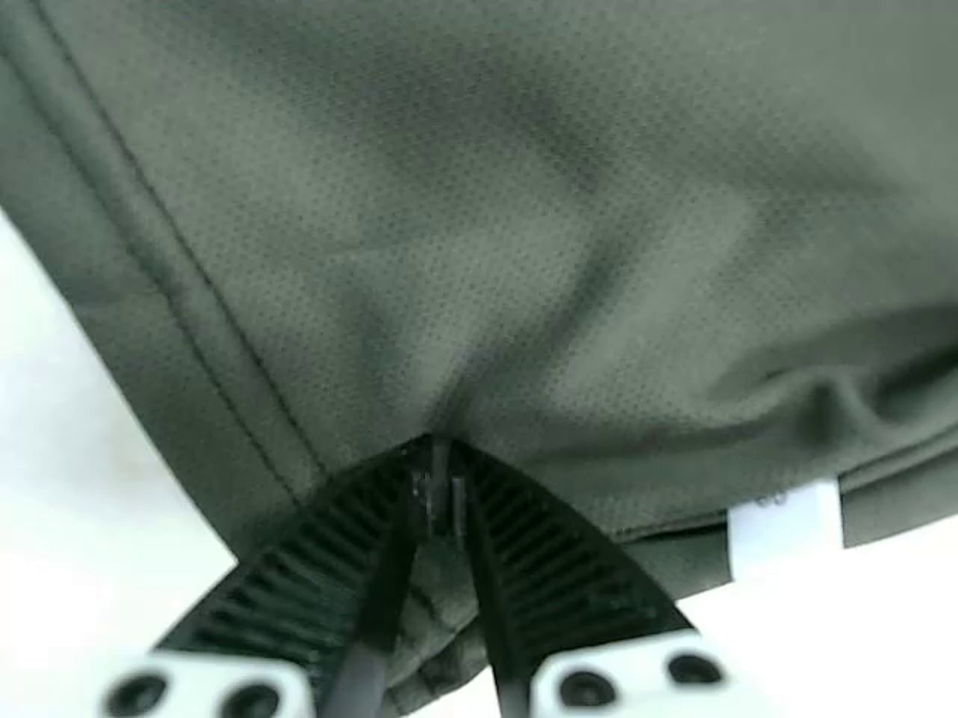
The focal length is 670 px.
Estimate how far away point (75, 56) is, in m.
0.09
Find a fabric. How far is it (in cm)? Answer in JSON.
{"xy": [626, 246], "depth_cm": 10.4}
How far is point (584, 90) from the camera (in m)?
0.09
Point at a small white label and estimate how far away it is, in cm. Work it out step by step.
Position in the image: (759, 537)
Opposite edges: (775, 494), (794, 562)
Apparent size = sqrt((794 - 775)^2 + (562 - 494)^2) = 71 px
True size: about 1.4 cm
Distance = focal length * true size / apparent size = 670 * 1.4 / 71 = 13.2 cm
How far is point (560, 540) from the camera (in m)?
0.09
